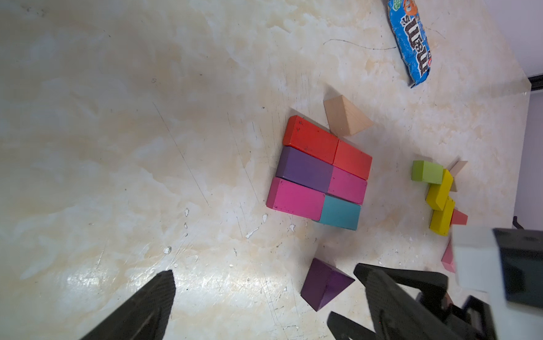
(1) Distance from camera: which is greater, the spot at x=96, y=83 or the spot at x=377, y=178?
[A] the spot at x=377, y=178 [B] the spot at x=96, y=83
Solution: [A]
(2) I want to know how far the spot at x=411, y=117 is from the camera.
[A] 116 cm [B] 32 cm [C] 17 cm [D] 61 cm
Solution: [B]
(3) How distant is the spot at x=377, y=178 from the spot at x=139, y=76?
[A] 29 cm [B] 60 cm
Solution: [A]
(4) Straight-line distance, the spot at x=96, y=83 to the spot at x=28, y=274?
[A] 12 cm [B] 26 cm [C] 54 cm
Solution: [A]
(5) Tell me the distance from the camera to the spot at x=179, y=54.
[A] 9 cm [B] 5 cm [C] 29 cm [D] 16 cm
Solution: [D]
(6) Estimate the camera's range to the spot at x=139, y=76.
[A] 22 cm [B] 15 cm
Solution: [B]
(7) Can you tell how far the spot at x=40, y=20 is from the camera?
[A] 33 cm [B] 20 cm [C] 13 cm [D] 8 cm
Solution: [C]
